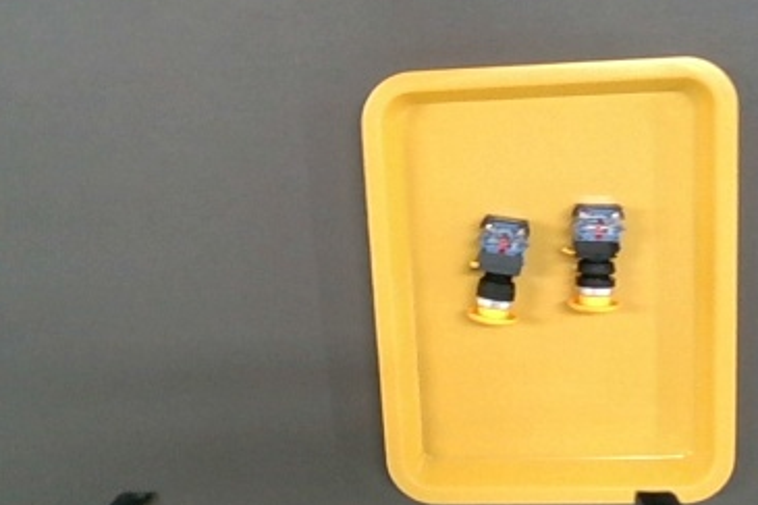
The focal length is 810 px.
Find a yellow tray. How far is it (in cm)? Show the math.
Location: (561, 406)
Edge pixels: (549, 65), (556, 501)
Apparent size = sqrt((556 - 549)**2 + (501 - 65)**2) = 436 px
Actual size ~ 33.1 cm
Depth = focal length * actual size / apparent size = 810 * 33.1 / 436 = 61.5 cm
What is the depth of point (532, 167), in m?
0.603
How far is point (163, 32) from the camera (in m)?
0.620
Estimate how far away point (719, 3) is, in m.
0.570
